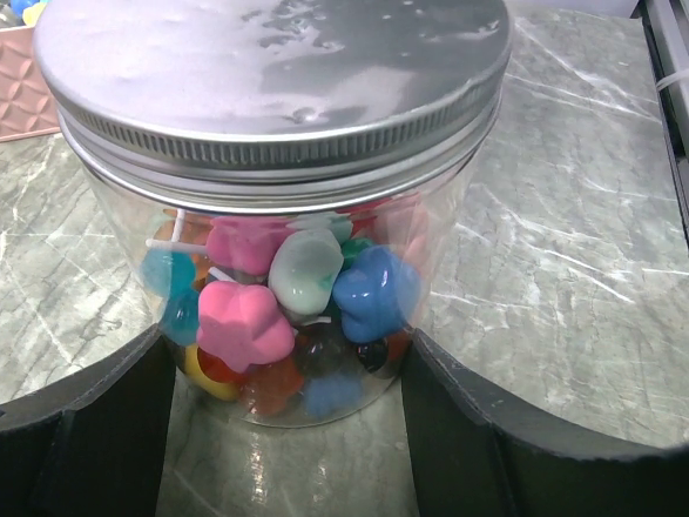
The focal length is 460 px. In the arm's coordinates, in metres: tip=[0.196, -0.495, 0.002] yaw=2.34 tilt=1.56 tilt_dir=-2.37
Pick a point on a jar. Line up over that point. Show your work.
Jar: pixel (278, 152)
Spot straight below the gripper: (293, 339)
Offset right in the picture ≈ 0.001 m
Offset up in the picture ≈ -0.030 m (as if seen from straight overhead; perspective puts the point's pixel above the landing spot)
Picture right, in the arm's axes = (cos(yaw), sin(yaw)) = (cos(2.34), sin(2.34)) = (-0.696, 0.718)
Picture up, in the arm's axes = (-sin(yaw), cos(yaw)) = (-0.718, -0.696)
Move = offset right × picture right + offset up × picture up = 0.001 × (-0.696, 0.718) + (-0.030) × (-0.718, -0.696) = (0.021, 0.022) m
New position = tip + move = (0.196, -0.495) + (0.021, 0.022) = (0.217, -0.473) m
Length of the move = √(0.021² + 0.022²) = 0.030 m
Lined up to begin with (within 0.02 m)? 0.030 ≥ 0.02, so no
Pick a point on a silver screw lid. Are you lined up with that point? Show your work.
Silver screw lid: pixel (202, 102)
Spot straight below the gripper: (293, 339)
Offset right in the picture ≈ -0.009 m
Offset up in the picture ≈ -0.023 m (as if seen from straight overhead; perspective puts the point's pixel above the landing spot)
Picture right, in the arm's axes = (cos(yaw), sin(yaw)) = (cos(2.34), sin(2.34)) = (-0.696, 0.718)
Picture up, in the arm's axes = (-sin(yaw), cos(yaw)) = (-0.718, -0.696)
Move = offset right × picture right + offset up × picture up = -0.009 × (-0.696, 0.718) + (-0.023) × (-0.718, -0.696) = (0.023, 0.010) m
New position = tip + move = (0.196, -0.495) + (0.023, 0.010) = (0.219, -0.485) m
Length of the move = √(0.023² + 0.010²) = 0.025 m
Lined up (within 0.02 m)? 0.025 ≥ 0.02, so no
